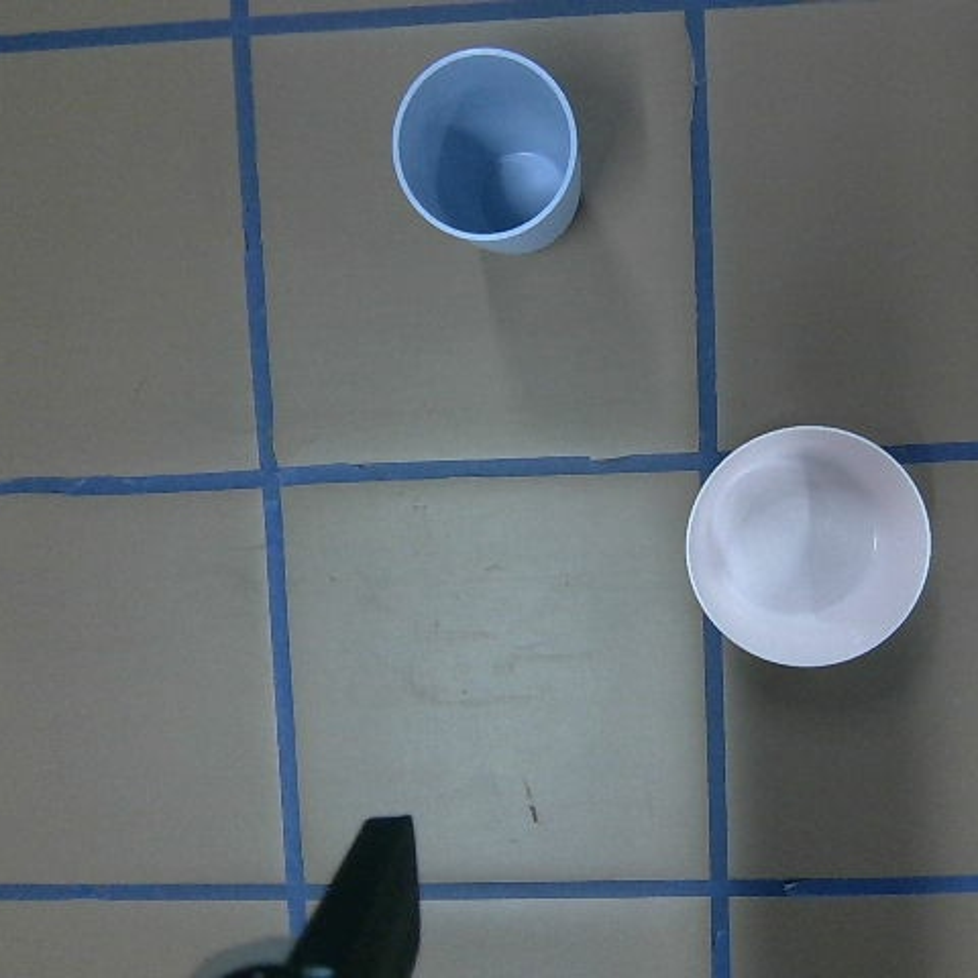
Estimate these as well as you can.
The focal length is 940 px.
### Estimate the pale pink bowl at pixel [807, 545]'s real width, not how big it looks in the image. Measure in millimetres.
122

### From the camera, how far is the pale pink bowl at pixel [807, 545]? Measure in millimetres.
500

